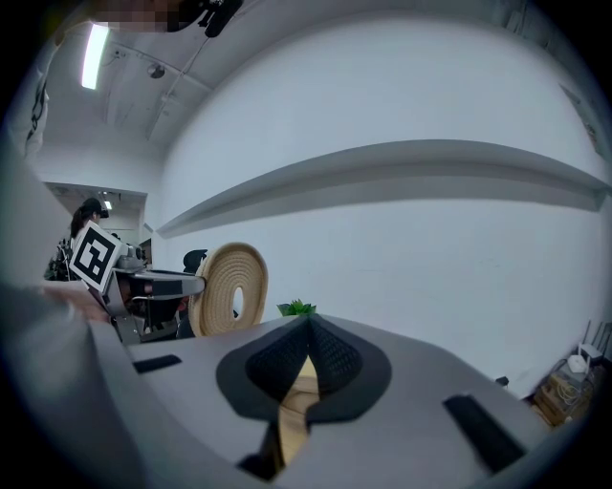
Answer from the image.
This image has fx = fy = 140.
Which is farther from the spot the photo was taken from, the plant at pixel 298,308 or point 388,176? Return JSON. Answer: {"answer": "plant at pixel 298,308"}
Which is farther from the spot the photo was taken from, point 217,304 or point 213,147? Return JSON. Answer: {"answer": "point 213,147"}
Which is farther from the spot the photo was taken from, point 229,160 or point 362,182? Return JSON. Answer: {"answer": "point 229,160"}
Which is farther from the spot the photo was taken from, point 251,263 or point 383,260? Return JSON. Answer: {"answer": "point 383,260"}
